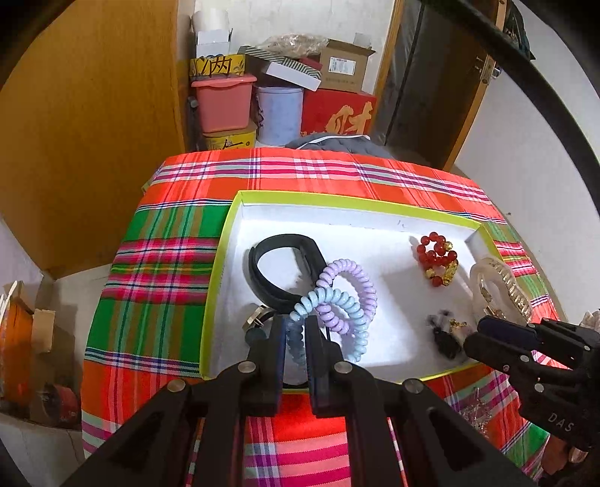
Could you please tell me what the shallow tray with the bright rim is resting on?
A plaid cloth
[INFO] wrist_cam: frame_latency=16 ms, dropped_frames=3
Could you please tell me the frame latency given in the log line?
16 ms
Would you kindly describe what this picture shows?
A black gripper reaches over a white tray with a yellow-green rim holding hair ties and other small accessories, set on a plaid cloth with boxes and bins in the background.
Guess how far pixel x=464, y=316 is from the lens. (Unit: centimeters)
16.8
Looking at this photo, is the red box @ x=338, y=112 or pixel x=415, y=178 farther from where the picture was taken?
red box @ x=338, y=112
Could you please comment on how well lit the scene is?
The scene is lit well enough to see the objects in the tray clearly.
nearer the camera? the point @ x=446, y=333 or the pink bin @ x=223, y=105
point @ x=446, y=333
